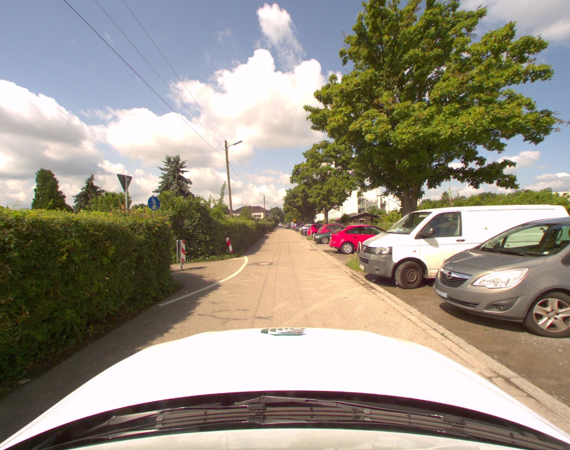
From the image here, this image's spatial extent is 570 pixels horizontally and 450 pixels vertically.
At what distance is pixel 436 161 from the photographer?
337 inches

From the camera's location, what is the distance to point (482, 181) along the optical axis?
32.2 feet

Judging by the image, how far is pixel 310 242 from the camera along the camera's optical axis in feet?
75.9

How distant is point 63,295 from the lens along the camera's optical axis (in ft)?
10.8

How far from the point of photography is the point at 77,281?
11.6 ft

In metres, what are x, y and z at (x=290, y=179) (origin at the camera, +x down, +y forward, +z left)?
(-4.45, 27.34, -0.56)

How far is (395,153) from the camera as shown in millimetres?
8186

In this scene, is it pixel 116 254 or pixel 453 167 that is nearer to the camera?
pixel 116 254

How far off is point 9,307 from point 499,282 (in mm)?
6079

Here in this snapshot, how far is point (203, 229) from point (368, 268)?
7.76 meters

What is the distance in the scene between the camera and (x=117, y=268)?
431cm

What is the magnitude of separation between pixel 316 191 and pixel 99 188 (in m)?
33.6

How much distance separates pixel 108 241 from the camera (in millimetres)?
4043

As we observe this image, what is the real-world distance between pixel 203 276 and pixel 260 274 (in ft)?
5.76

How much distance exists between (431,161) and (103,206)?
1032 inches

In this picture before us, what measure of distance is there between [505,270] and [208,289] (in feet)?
19.0

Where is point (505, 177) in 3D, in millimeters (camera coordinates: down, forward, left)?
(-1604, 9572, -7564)

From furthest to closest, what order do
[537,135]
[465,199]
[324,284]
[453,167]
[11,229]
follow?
[465,199] → [453,167] → [537,135] → [324,284] → [11,229]

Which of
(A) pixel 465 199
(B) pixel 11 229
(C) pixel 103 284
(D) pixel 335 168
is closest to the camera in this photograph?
(B) pixel 11 229

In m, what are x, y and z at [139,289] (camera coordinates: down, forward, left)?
(1.22, 5.17, 2.78)

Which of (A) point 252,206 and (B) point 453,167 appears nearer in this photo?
(B) point 453,167

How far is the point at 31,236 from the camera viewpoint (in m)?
2.93

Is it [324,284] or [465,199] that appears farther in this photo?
[465,199]
